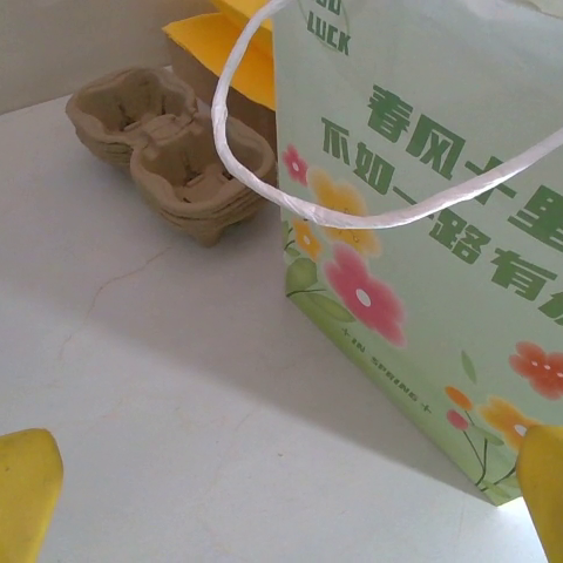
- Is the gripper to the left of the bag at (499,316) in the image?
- Yes.
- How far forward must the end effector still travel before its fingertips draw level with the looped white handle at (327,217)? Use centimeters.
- Approximately 4 centimeters.
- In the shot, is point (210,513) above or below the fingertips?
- In the shot, point (210,513) is below the fingertips.
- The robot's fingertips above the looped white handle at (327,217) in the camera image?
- No.
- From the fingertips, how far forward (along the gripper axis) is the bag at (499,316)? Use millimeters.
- About 90 millimeters along the axis.
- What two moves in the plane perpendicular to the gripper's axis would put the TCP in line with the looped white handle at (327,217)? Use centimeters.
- It's 1 centimeter right and 4 centimeters up.
